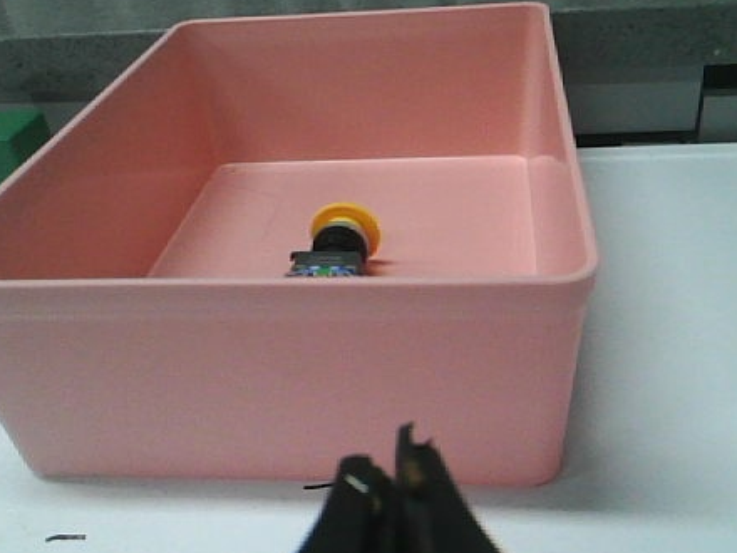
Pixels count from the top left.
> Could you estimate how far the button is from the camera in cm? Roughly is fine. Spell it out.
forty-three centimetres
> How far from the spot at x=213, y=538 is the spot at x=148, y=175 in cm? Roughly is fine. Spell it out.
twenty-four centimetres
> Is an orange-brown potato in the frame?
no
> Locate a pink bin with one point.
x=263, y=361
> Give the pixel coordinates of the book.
not in frame
